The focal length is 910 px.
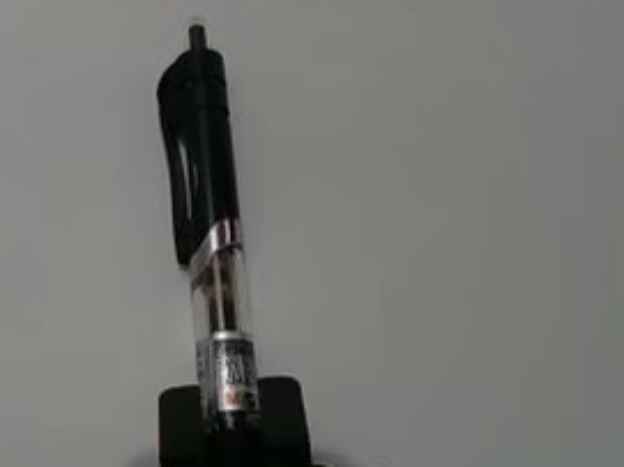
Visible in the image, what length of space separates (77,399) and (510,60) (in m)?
0.125

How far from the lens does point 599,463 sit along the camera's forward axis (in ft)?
0.614

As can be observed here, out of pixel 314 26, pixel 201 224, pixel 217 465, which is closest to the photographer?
pixel 217 465

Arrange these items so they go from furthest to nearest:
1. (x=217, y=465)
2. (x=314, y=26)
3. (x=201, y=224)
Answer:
1. (x=314, y=26)
2. (x=201, y=224)
3. (x=217, y=465)

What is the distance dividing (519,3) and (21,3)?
0.402ft

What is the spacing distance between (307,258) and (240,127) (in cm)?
3.4

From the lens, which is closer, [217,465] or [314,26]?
[217,465]

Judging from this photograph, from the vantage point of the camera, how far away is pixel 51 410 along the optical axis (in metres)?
0.180

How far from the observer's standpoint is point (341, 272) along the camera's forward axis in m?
0.196

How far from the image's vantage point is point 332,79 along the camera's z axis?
21.2cm

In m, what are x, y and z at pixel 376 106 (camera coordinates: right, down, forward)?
(0.015, -0.029, 0.211)

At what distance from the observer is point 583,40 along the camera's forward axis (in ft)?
0.730

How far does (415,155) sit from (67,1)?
0.301ft

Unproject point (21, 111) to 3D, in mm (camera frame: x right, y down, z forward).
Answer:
(-67, -28, 202)

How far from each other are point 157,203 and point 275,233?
0.086 ft

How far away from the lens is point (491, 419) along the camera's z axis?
18.8cm

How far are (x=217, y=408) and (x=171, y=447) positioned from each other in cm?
1.1

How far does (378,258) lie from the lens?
0.198 metres

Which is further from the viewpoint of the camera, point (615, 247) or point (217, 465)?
point (615, 247)

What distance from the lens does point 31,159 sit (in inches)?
7.79

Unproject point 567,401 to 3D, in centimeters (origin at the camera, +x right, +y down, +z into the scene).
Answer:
(4.9, 3.2, 19.1)

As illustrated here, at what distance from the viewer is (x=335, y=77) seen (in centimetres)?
21.3
